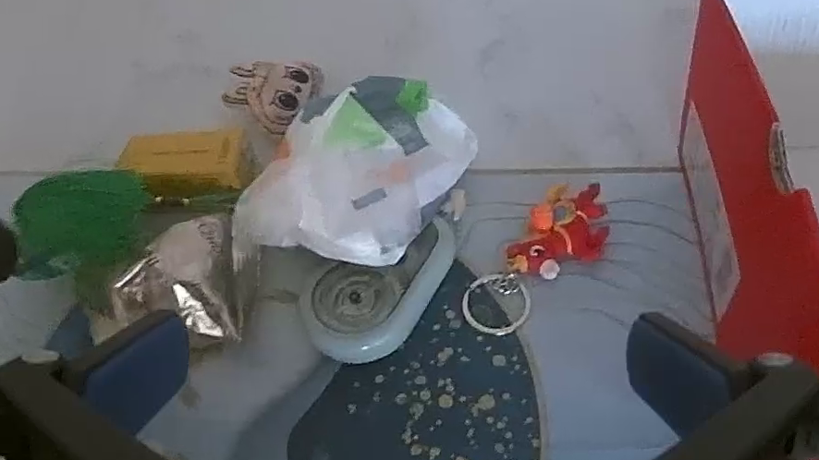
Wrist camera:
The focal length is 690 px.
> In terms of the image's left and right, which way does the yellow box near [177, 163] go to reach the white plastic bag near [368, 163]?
right
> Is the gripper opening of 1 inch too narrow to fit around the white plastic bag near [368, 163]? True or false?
True
